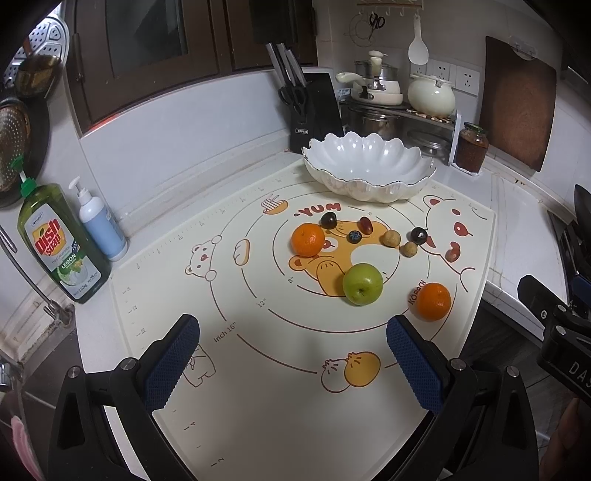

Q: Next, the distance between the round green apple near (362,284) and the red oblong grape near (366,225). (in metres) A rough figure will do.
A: 0.14
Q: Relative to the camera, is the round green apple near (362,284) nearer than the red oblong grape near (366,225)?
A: yes
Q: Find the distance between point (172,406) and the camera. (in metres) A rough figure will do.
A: 0.19
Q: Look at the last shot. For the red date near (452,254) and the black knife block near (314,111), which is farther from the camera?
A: black knife block
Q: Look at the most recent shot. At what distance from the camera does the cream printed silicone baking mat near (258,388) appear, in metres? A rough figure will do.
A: 0.21
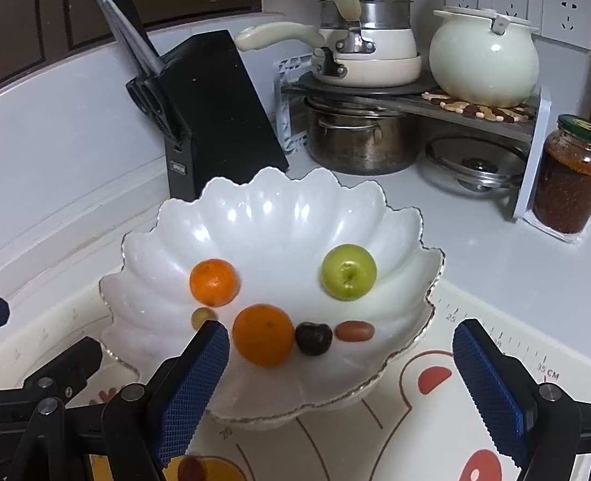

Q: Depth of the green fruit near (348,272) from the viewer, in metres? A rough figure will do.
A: 0.27
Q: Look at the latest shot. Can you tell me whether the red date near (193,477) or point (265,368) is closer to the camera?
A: red date near (193,477)
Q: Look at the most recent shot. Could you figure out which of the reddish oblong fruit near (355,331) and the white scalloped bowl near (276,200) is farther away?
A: white scalloped bowl
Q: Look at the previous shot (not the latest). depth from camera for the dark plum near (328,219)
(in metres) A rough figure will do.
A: 0.36
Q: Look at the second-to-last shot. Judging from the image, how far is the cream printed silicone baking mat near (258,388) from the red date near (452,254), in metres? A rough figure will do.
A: 0.32
